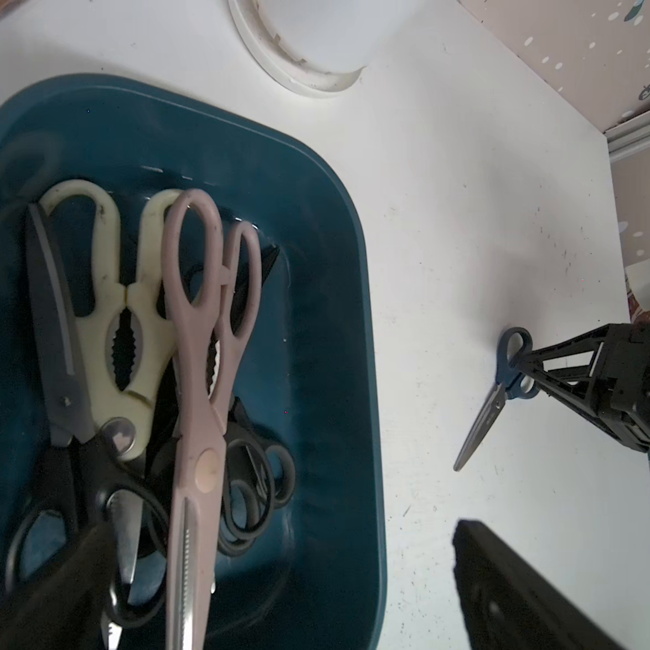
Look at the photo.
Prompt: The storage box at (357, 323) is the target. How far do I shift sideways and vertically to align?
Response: right by 3.7 centimeters, up by 0.1 centimeters

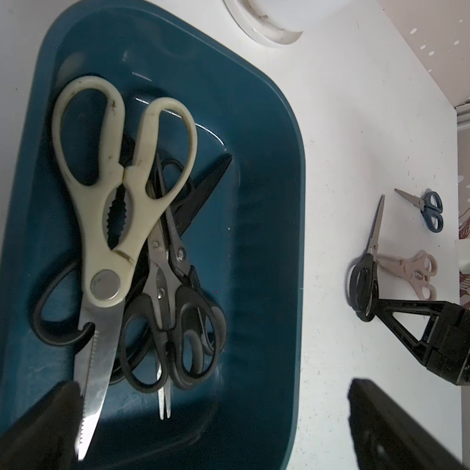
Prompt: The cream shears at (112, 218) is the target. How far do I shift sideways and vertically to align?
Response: left by 6.2 centimeters, up by 0.8 centimeters

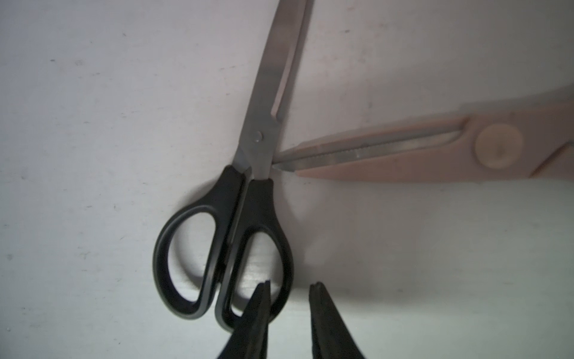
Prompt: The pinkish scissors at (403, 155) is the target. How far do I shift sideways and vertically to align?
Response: right by 4.9 centimeters, up by 5.8 centimeters

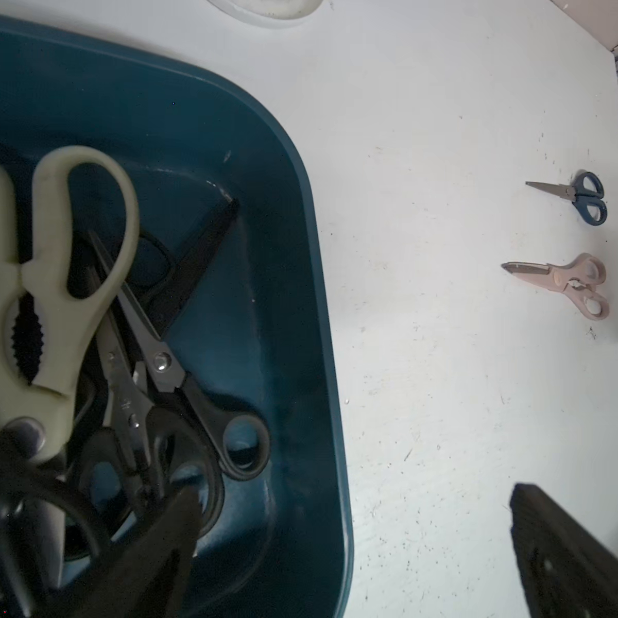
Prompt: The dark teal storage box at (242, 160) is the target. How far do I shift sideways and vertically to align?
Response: left by 6.0 centimeters, up by 6.8 centimeters

